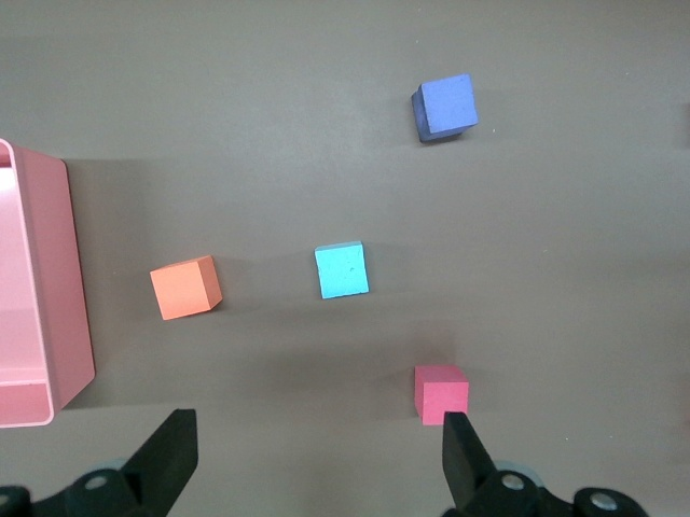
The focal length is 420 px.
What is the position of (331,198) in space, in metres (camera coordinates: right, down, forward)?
(-0.022, -0.086, 0.556)

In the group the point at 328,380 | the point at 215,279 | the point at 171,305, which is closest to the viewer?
the point at 171,305

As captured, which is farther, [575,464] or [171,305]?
[575,464]

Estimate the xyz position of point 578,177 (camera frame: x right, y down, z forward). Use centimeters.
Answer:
(31.3, -11.7, 56.4)

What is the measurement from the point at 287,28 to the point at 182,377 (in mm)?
485

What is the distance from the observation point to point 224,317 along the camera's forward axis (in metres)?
0.572

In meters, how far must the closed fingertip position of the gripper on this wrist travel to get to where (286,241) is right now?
0.414

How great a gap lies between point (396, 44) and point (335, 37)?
0.078 m

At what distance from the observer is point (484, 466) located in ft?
0.376

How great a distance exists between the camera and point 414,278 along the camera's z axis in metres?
0.575

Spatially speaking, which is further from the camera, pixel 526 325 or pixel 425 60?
pixel 526 325

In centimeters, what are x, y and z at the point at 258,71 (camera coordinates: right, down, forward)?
(-11.5, -24.5, 53.0)

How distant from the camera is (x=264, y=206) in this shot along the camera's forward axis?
0.554m

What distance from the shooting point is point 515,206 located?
1.858 ft

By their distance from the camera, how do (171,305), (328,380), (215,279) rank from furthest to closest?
1. (328,380)
2. (215,279)
3. (171,305)

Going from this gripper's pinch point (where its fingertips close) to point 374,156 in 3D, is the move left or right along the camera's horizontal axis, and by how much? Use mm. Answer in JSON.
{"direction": "right", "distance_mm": 45}

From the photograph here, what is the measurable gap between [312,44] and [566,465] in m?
0.699

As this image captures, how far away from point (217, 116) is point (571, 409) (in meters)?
0.646

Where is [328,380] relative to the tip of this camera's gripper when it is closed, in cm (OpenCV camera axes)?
(-1.8, 10.4, 42.5)

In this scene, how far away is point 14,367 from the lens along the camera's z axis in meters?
0.567

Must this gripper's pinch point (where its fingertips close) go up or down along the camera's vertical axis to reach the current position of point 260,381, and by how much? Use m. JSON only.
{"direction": "down", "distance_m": 0.104}

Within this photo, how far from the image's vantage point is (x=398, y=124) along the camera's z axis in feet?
1.790

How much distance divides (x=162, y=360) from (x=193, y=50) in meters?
0.413

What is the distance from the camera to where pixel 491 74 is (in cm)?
54.2

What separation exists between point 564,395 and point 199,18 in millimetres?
715

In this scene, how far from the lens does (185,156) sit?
541 millimetres
